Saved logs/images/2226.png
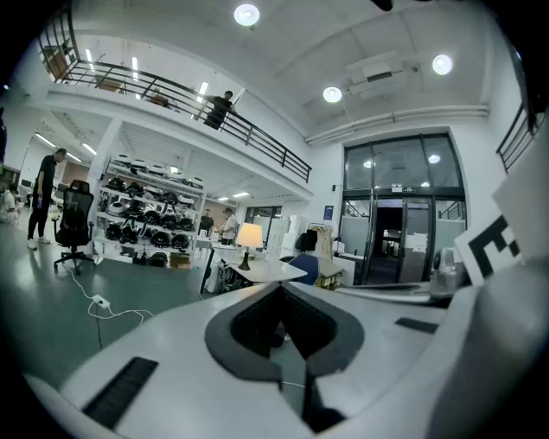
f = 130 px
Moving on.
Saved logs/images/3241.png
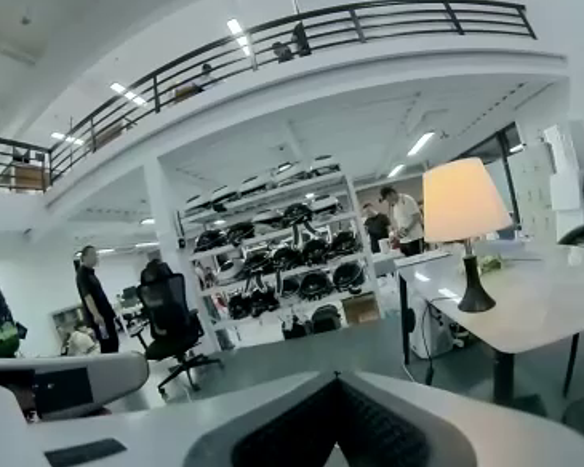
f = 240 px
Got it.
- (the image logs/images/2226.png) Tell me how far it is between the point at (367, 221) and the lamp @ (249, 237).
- About 3.51 m, straight-line.
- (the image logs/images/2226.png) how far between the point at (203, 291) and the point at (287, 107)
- About 5.42 m, straight-line.
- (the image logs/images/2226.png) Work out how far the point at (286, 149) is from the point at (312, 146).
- Roughly 1.76 m.
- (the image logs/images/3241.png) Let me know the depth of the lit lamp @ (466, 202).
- Roughly 0.43 m.
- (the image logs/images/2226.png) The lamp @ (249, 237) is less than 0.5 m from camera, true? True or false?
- False
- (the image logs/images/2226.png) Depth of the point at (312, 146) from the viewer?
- The depth is 4.78 m.
